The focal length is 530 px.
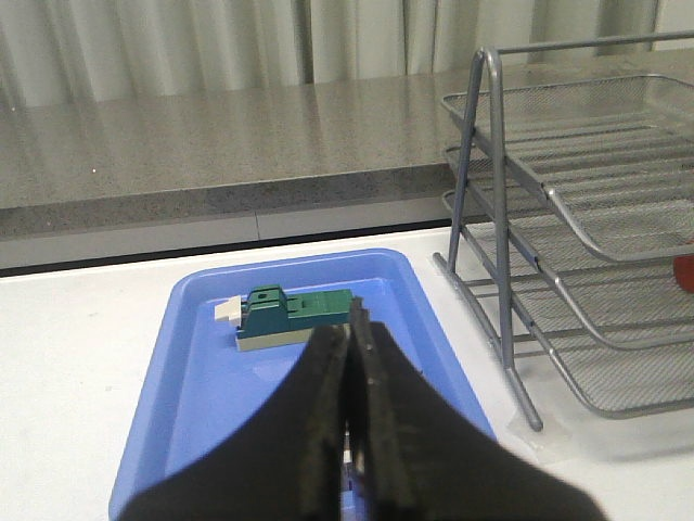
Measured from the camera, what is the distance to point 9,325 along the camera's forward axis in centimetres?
59.4

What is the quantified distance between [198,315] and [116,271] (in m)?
0.173

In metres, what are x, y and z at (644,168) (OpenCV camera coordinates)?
(0.261, -0.059, 0.471)

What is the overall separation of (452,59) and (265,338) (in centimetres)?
84.1

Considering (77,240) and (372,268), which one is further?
(77,240)

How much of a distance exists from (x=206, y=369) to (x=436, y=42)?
0.872m

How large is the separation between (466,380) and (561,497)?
0.384m

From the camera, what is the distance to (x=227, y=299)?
600mm

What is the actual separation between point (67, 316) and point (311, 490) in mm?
624

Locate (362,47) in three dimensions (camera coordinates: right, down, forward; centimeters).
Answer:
(3.1, -39.0, 110.2)

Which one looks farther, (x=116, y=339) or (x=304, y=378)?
(x=116, y=339)

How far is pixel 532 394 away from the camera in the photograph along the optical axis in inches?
17.71

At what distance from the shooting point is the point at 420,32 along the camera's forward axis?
1.090 meters

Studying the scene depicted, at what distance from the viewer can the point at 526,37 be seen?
1116mm

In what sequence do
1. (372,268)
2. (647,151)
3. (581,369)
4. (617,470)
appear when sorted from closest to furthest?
(617,470) < (581,369) < (647,151) < (372,268)

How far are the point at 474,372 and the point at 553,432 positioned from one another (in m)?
0.083

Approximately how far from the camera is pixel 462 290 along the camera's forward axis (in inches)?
21.90

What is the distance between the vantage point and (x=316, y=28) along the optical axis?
3.505ft

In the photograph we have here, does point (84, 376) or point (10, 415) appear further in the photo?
point (84, 376)

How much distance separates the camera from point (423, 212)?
715mm

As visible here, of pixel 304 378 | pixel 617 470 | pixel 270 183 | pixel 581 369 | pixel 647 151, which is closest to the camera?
pixel 304 378

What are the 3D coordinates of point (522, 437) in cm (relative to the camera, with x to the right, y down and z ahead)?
(13.3, 15.4, 41.1)

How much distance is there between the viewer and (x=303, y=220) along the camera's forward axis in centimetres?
70.3
